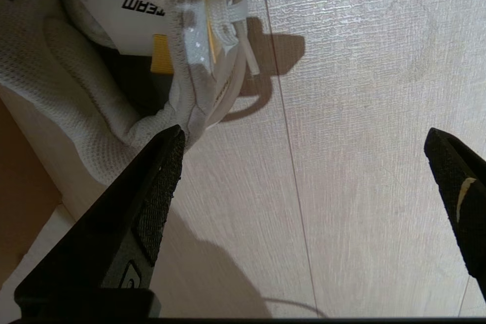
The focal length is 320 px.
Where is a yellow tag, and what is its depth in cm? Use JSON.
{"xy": [161, 57], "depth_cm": 14.5}
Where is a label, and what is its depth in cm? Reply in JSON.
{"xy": [130, 18], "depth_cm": 13.0}
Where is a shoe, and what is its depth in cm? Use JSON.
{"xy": [38, 48], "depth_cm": 10.5}
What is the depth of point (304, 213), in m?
0.307
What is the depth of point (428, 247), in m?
0.356
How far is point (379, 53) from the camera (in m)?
0.232
